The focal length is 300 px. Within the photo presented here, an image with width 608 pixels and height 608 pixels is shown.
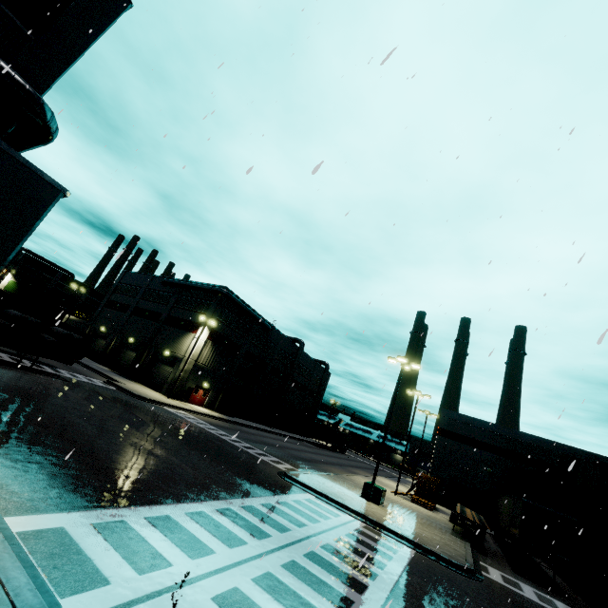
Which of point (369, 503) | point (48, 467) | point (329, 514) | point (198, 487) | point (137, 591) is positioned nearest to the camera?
point (137, 591)

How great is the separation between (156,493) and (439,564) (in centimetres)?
1275

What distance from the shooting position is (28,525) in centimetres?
574

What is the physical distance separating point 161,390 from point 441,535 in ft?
103

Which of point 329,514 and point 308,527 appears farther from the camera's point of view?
point 329,514

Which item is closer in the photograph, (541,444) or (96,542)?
(96,542)

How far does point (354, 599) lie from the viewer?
7.73m

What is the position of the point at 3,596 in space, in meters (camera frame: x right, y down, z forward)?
(-3.83, 3.72, 3.87)

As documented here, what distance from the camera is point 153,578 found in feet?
18.6

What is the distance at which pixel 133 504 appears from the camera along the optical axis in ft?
26.5

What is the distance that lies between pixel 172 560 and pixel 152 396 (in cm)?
2699

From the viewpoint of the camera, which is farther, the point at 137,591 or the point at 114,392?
the point at 114,392

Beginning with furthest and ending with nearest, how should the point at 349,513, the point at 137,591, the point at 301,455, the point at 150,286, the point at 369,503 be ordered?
the point at 150,286, the point at 301,455, the point at 369,503, the point at 349,513, the point at 137,591

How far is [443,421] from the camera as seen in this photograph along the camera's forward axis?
3925cm

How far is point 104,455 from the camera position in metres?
10.7

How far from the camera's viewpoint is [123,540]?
644cm

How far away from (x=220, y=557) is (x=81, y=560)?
309 centimetres

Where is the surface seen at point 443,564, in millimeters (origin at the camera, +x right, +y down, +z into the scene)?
(6198, 11614, 13539)

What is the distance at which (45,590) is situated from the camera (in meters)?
4.43

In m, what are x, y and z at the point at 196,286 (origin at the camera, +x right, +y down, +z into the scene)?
(-14.32, -2.33, 40.38)

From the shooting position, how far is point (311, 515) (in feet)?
43.5

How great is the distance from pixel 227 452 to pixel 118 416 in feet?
22.3

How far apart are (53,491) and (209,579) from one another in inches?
168
